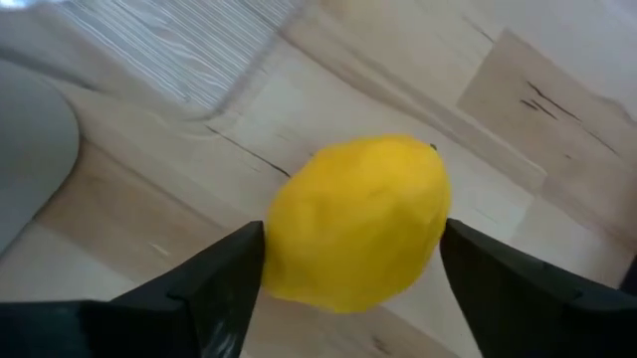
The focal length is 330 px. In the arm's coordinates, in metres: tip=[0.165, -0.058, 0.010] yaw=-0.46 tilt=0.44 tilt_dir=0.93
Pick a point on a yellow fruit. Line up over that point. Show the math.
Yellow fruit: pixel (359, 224)
Spot straight below the gripper: (353, 235)
Gap right in the picture ≈ -0.002 m
Gap up in the picture ≈ 0.004 m
Picture right, in the arm's axes = (cos(yaw), sin(yaw)) = (cos(-0.46), sin(-0.46)) = (0.896, -0.444)
Picture up, in the arm's axes = (-sin(yaw), cos(yaw)) = (0.444, 0.896)
Move = gap right · picture right + gap up · picture up = -0.002 · (0.896, -0.444) + 0.004 · (0.444, 0.896) = (0.000, 0.004) m
Target = tip + move = (0.165, -0.058) + (0.000, 0.004) = (0.165, -0.054) m
Distance to move = √(0.000² + 0.004²) = 0.004 m
Lined up before the move (within 0.02 m)? 0.004 < 0.02, so yes
